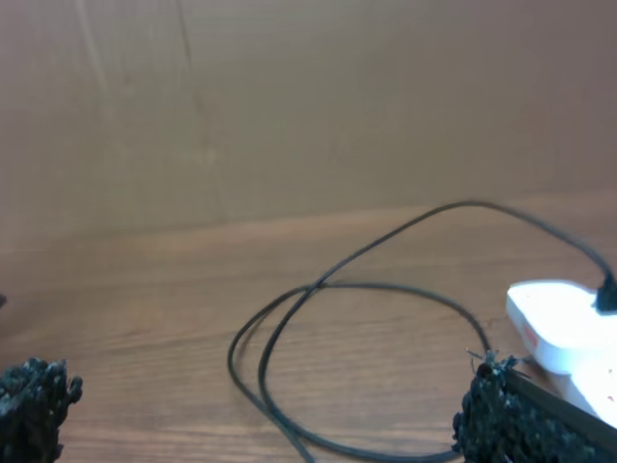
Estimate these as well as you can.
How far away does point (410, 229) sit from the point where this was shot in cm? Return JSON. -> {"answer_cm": 56.6}
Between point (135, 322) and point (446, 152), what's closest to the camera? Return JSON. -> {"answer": "point (135, 322)"}
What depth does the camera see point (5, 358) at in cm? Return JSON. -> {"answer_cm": 41.2}
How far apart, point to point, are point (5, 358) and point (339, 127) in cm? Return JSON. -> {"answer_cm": 49.0}
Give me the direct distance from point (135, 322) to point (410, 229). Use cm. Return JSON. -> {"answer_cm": 36.1}
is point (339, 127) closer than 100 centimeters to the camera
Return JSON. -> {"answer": true}
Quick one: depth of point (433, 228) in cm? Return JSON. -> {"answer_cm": 55.8}
